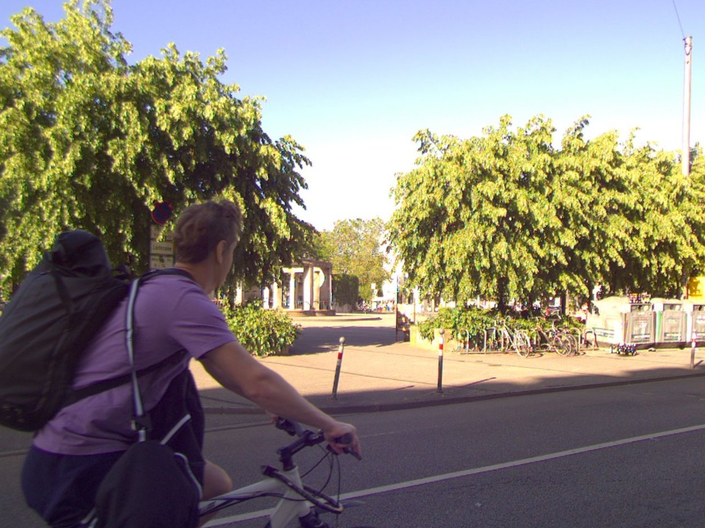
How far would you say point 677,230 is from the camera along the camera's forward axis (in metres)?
18.5

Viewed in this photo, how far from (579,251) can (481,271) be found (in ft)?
12.4

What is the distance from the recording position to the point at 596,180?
1813 cm

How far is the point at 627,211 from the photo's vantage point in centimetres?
1831

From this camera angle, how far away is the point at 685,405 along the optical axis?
800 centimetres

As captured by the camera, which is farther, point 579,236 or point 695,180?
point 695,180

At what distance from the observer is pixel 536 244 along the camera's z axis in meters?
15.9

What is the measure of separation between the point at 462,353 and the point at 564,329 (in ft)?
16.1

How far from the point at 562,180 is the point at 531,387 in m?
9.05

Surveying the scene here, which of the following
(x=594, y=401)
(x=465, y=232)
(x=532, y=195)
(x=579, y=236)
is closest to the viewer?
(x=594, y=401)

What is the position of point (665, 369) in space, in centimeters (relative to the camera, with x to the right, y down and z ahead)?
(720, 233, 1244)

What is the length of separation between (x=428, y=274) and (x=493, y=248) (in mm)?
2154

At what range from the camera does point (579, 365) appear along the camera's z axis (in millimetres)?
12747

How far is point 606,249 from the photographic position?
57.0 feet

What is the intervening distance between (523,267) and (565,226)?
1743mm

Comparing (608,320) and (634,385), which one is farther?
(608,320)

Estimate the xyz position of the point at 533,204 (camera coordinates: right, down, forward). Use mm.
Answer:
(5218, -1636, 15876)

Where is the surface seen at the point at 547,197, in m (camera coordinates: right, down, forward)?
(5.82, -1.90, 16.41)

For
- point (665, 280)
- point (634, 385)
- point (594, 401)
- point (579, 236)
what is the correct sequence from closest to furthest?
point (594, 401) → point (634, 385) → point (579, 236) → point (665, 280)

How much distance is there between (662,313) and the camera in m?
17.5

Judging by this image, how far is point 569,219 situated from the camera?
16.5 meters

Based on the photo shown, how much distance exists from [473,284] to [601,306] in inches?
174
